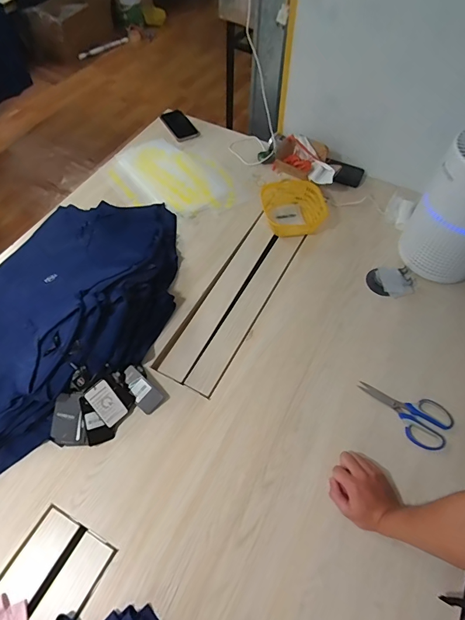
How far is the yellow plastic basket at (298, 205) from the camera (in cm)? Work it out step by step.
Edge pixels: (262, 207), (328, 207)
Actual span across the line of sight ≈ 18.5 cm
Span in pixels = 328 − 262 = 66 px
Focal length ≈ 380 px
Distance = focal length × actual span ÷ span in pixels = 380 × 18.5 ÷ 66 = 106.5 cm
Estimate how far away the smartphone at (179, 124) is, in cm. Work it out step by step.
Edge pixels: (167, 111), (190, 139)
Actual span across the line of sight ≈ 12.3 cm
Span in pixels = √((190 − 167)² + (139 − 111)²) = 36 px
Distance = focal length × actual span ÷ span in pixels = 380 × 12.3 ÷ 36 = 129.8 cm
